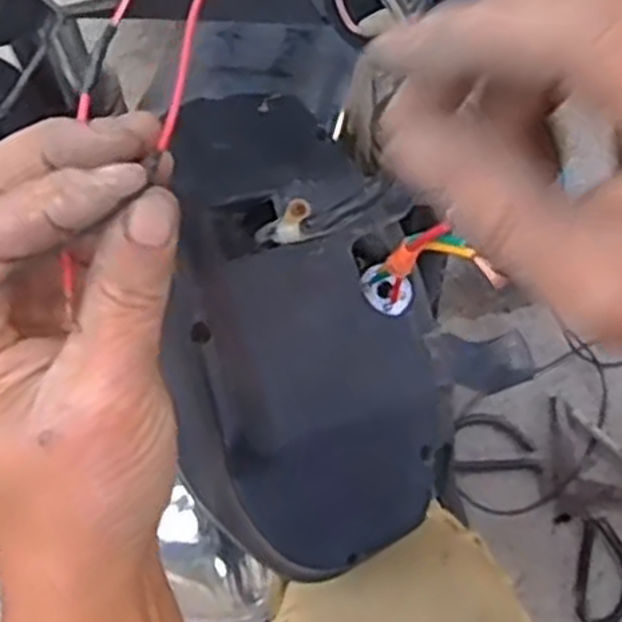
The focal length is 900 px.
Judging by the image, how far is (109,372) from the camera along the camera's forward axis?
9.79 inches

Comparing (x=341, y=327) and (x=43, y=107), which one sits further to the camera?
(x=43, y=107)

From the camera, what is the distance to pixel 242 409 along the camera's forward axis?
34.5cm

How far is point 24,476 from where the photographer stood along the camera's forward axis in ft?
0.831

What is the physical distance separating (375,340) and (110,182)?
6.63 inches

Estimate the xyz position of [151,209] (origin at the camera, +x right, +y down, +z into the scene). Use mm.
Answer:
(-45, -29, 251)

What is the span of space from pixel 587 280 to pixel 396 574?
0.823 feet

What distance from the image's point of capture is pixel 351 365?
0.373 m

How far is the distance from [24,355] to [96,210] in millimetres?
48

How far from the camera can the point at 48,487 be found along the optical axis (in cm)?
25.4

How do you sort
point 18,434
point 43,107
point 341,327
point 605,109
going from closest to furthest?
point 605,109 → point 18,434 → point 341,327 → point 43,107

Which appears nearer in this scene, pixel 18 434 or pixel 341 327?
pixel 18 434

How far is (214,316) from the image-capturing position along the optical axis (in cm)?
35.0

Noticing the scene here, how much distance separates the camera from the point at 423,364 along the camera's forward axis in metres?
0.382

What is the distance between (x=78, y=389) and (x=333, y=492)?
0.465 ft

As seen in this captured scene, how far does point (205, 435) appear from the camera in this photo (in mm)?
352

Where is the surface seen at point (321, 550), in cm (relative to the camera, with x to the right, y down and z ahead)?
(0.4, 9.3, 36.9)

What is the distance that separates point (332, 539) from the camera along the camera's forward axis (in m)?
0.368

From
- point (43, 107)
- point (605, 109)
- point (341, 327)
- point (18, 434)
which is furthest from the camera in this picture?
point (43, 107)

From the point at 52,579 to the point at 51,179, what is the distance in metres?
0.116

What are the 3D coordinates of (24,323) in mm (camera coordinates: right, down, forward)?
(-87, 3, 276)

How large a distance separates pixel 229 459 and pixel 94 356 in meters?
0.110
